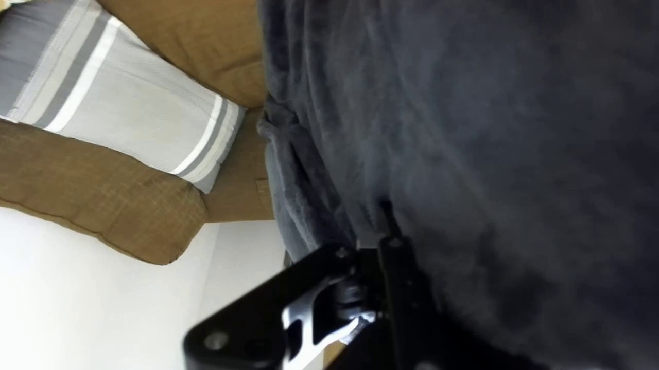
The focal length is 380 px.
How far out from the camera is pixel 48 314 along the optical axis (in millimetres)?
1132

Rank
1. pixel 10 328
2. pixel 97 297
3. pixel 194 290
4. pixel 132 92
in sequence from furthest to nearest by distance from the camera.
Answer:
pixel 194 290 > pixel 97 297 > pixel 10 328 > pixel 132 92

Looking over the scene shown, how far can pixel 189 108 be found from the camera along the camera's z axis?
1.030 meters

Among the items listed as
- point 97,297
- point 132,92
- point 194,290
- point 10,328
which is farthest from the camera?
point 194,290

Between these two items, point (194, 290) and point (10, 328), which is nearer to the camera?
point (10, 328)

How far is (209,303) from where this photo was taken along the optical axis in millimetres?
1561

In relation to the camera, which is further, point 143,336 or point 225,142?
point 143,336

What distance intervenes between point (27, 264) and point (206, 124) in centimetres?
65.4

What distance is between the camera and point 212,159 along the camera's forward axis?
116.2cm

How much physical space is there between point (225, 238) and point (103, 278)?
0.506 meters

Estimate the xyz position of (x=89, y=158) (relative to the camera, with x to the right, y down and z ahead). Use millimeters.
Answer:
(-638, -75, 993)

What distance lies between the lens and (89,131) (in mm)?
909

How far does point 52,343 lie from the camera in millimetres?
1140

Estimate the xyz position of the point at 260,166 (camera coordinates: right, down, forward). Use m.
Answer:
(-0.222, -0.062, 1.157)

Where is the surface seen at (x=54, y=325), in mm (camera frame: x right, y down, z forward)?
(-842, 420, 1145)

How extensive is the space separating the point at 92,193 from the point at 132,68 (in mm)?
386

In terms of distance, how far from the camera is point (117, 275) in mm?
1313

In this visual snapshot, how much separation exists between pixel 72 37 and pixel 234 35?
1.087 feet

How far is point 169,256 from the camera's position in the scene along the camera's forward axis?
125.4 cm

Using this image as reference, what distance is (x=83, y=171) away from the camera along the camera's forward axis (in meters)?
1.002

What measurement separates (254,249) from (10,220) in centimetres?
79.0

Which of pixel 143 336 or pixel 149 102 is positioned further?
pixel 143 336

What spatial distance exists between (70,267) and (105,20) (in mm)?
783
